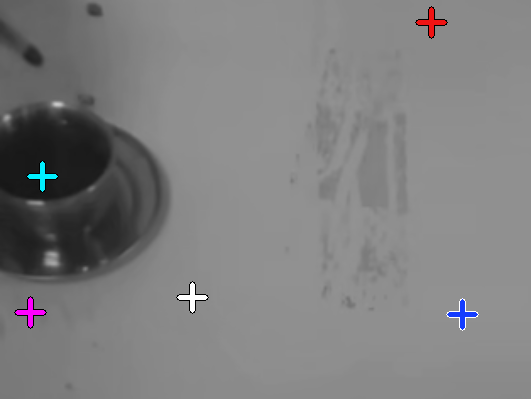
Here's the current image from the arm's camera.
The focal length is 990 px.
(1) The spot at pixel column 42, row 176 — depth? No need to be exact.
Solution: 432 mm
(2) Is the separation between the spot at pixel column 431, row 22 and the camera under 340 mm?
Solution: No
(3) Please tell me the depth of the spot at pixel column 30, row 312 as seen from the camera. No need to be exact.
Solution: 422 mm
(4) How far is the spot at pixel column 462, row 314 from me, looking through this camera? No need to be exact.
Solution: 436 mm
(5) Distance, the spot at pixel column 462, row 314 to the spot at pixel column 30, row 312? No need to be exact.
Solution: 187 mm
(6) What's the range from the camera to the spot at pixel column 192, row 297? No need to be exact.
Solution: 433 mm
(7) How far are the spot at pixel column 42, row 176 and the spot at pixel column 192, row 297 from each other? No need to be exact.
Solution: 83 mm
